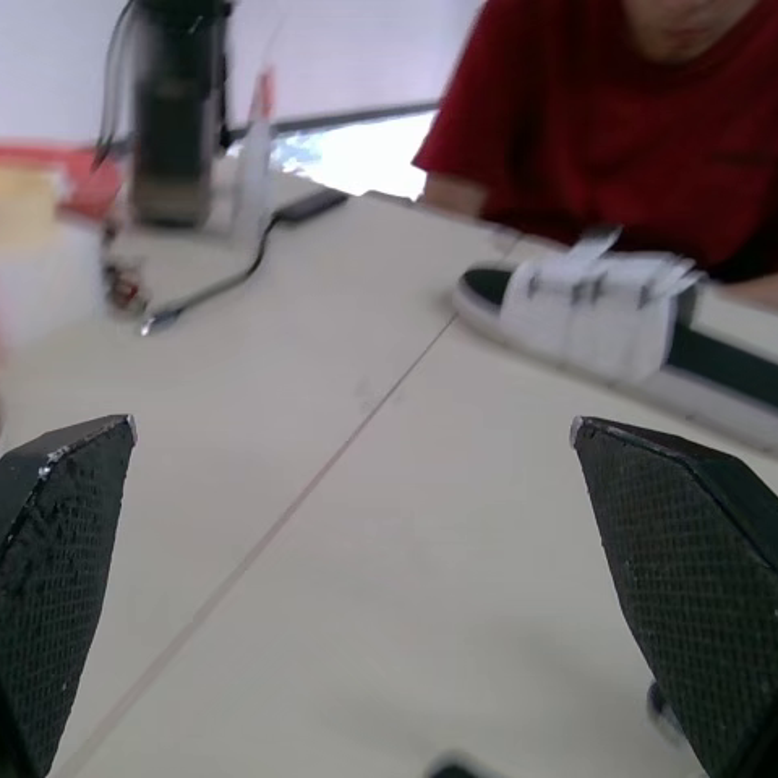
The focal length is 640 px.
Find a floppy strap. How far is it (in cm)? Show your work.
Position in the image: (590, 308)
Opposite edges: (514, 270), (673, 331)
Span in the image = sqrt((673 - 514)**2 + (331 - 270)**2) = 170 px
True span ~ 10.5 cm
Depth = focal length * true span / span in the image = 640 * 10.5 / 170 = 39.5 cm
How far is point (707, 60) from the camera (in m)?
0.741
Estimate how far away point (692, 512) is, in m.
0.071
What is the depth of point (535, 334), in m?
0.429
